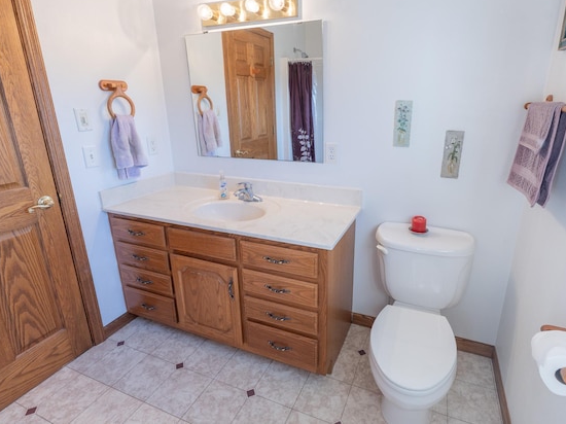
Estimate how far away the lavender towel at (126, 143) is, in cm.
181.5
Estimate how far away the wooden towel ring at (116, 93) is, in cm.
176.9
